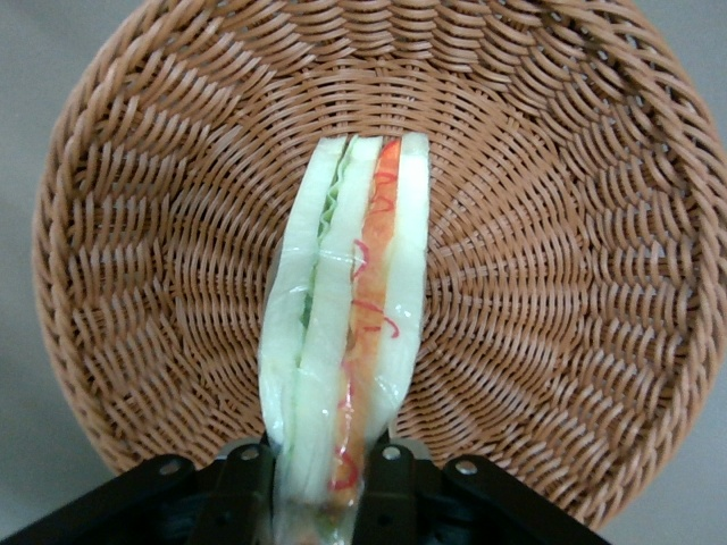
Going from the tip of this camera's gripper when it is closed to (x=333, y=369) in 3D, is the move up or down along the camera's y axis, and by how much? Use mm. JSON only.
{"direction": "up", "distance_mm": 25}

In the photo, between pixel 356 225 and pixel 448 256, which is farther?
pixel 448 256

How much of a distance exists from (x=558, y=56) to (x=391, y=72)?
7.2 cm

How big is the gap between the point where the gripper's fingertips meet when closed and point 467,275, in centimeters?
10.1

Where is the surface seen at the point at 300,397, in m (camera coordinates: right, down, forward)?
(-0.019, 0.035, 0.128)

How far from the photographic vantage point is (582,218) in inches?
8.50

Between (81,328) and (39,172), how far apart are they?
0.316ft

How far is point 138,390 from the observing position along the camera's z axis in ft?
0.720

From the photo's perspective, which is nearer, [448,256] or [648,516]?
[448,256]

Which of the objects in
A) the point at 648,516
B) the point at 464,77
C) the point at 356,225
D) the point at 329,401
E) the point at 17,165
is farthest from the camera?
the point at 648,516

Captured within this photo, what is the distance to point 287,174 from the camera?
21.5 centimetres

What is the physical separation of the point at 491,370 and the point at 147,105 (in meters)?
0.205

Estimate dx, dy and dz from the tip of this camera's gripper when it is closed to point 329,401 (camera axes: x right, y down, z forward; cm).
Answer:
(0.2, -1.7, -3.6)

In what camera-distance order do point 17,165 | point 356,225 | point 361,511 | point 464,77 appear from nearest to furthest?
point 361,511
point 356,225
point 464,77
point 17,165

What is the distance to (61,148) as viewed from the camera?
6.96 inches

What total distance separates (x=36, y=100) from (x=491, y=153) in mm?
230

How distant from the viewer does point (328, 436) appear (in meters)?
0.124

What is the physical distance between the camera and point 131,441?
0.212 meters

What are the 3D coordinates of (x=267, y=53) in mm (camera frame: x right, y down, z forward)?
(-43, -99, 192)

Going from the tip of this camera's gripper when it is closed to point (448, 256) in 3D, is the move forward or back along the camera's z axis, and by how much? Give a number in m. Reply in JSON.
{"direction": "forward", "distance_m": 0.058}

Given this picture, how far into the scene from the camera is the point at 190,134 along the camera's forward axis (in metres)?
0.206

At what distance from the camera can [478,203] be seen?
0.698 feet

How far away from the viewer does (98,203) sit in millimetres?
194

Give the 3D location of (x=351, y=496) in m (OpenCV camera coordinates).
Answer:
(-0.004, 0.060, 0.120)

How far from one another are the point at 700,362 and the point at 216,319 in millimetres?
223

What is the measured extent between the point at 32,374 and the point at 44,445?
0.048 m
